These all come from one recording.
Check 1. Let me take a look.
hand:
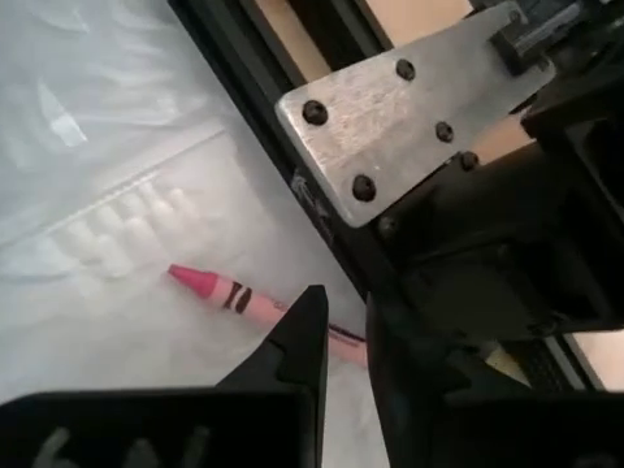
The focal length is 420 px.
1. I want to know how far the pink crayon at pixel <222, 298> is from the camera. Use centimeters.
13.1
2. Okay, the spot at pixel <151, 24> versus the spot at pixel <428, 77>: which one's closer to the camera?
spot at pixel <151, 24>
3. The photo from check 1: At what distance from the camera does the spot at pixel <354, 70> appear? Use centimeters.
16.4
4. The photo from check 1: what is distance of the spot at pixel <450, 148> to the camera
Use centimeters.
18.1
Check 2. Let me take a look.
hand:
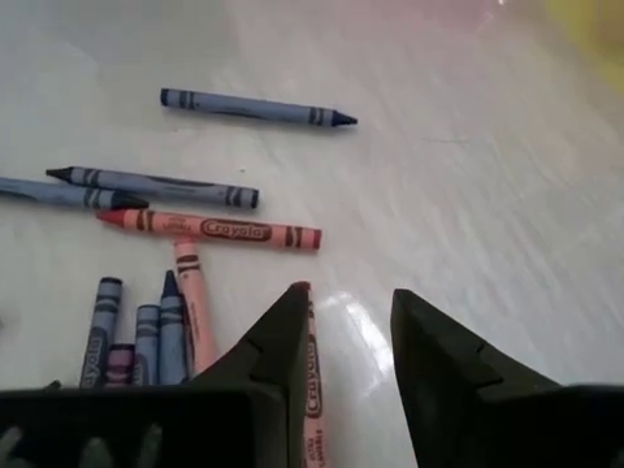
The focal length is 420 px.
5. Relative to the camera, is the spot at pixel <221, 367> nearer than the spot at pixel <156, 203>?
yes
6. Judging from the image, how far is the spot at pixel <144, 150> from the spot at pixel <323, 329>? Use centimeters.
11.2
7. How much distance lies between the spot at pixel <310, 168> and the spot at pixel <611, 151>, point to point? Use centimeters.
14.6
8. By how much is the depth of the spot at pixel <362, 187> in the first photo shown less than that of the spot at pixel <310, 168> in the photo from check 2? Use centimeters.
3.9
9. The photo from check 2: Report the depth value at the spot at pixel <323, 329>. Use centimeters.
16.1
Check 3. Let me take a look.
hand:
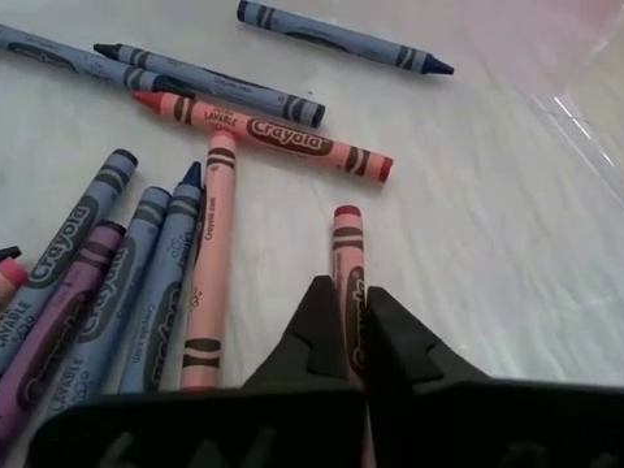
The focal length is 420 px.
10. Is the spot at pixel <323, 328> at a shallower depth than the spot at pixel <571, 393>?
no
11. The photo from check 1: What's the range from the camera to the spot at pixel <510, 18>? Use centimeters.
23.8
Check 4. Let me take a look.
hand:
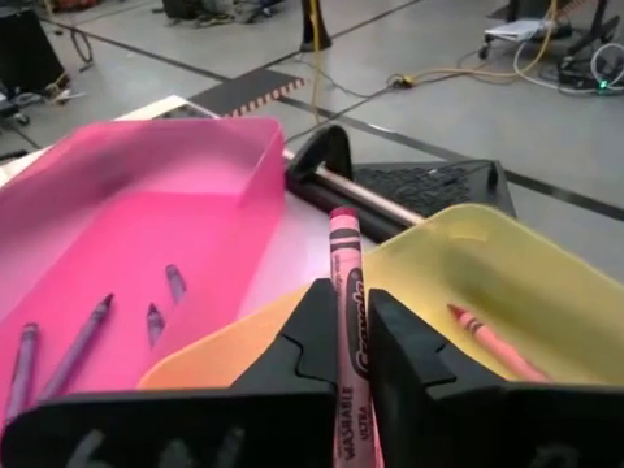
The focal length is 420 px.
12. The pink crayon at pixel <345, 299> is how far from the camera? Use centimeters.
10.2
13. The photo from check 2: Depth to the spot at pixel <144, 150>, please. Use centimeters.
18.9
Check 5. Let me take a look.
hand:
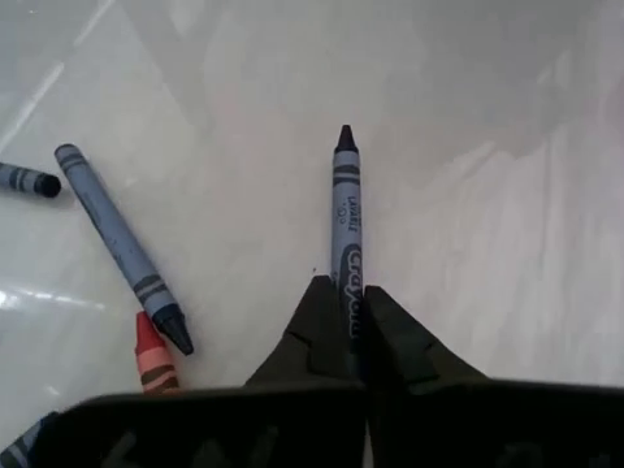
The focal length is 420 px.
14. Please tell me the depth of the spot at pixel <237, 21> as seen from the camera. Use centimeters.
16.3
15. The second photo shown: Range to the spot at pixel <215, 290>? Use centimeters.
16.4
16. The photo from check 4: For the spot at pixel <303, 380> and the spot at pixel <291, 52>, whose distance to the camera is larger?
spot at pixel <291, 52>
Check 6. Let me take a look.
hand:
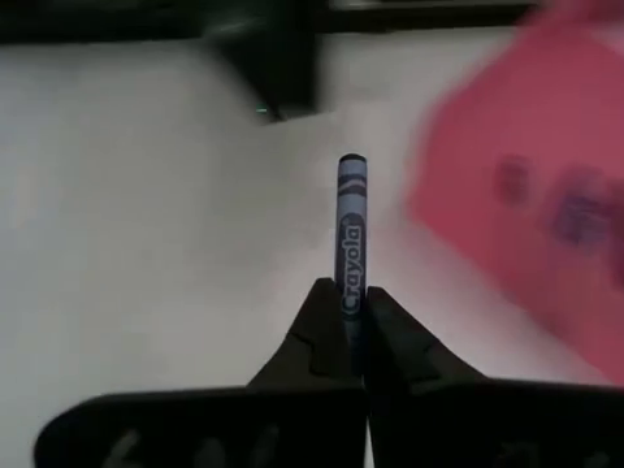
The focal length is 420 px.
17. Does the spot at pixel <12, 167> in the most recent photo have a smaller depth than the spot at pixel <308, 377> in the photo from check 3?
no
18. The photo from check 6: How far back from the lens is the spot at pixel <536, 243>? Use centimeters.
24.8
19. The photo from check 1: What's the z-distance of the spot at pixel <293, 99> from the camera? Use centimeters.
14.6
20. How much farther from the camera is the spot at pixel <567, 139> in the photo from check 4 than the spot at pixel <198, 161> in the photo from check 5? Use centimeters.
168.2
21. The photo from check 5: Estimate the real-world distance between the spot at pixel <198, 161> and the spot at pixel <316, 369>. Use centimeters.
9.4
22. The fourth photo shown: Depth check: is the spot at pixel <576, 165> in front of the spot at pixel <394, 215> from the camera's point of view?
no
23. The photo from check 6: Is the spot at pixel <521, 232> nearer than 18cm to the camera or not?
no
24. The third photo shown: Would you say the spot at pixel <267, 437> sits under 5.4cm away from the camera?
yes
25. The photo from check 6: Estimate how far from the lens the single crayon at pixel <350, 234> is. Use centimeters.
10.4
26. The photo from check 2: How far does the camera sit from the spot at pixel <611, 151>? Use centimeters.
20.2
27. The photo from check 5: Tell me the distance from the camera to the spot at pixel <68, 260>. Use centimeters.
12.3
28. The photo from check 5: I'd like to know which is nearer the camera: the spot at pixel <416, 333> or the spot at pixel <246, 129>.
spot at pixel <416, 333>
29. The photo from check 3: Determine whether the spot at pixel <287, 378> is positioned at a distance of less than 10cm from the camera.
yes
